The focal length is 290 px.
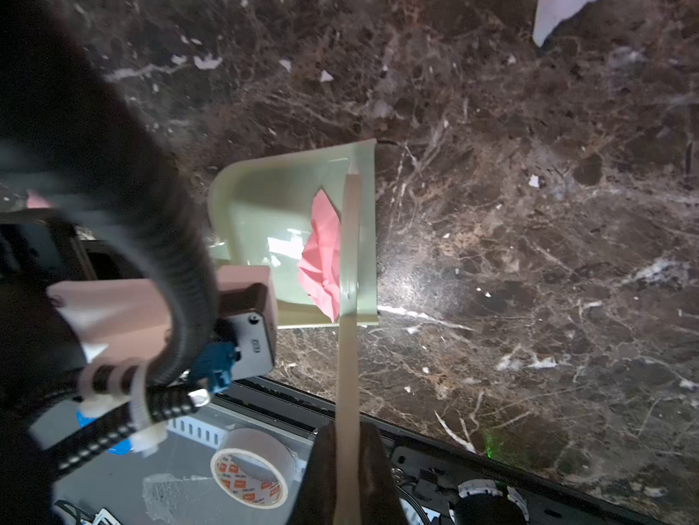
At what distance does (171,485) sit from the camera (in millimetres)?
393

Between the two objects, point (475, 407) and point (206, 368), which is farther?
point (475, 407)

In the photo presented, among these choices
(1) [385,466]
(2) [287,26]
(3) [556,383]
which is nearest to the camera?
(1) [385,466]

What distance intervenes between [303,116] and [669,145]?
0.22 meters

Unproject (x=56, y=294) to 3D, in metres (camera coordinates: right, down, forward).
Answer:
(-0.126, 0.013, 0.124)

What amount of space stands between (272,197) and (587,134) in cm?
20.9

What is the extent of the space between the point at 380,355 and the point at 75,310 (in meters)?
0.21

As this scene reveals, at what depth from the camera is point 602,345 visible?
8.68 inches

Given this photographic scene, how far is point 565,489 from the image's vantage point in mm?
265

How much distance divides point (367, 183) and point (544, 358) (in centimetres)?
18.8

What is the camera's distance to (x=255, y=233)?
0.24 meters

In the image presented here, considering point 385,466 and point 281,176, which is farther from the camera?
point 281,176

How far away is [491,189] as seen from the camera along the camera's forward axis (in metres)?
0.20

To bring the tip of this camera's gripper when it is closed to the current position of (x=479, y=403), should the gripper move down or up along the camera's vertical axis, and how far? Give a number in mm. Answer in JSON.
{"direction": "down", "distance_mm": 63}

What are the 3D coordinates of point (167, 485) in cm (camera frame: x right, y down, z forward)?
(-25.4, 29.1, 39.5)

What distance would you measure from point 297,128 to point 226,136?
5.6cm

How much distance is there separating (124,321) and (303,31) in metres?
0.19

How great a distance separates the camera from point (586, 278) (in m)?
0.21

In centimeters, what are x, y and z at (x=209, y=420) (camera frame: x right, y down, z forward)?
(-16.2, 17.0, 33.1)

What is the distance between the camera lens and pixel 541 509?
9.92 inches

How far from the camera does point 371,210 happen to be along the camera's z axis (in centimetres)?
22.0

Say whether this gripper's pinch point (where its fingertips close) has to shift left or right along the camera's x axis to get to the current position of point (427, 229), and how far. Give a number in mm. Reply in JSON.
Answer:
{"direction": "right", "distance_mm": 59}

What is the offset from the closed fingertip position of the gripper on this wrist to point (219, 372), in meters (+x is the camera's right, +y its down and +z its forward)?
(-0.043, -0.017, 0.010)

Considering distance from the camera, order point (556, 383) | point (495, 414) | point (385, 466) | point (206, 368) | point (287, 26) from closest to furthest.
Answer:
point (385, 466) → point (206, 368) → point (287, 26) → point (556, 383) → point (495, 414)

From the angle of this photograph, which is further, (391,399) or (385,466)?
(391,399)

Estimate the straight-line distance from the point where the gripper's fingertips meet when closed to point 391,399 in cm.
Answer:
20.0

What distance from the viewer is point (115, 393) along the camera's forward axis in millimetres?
105
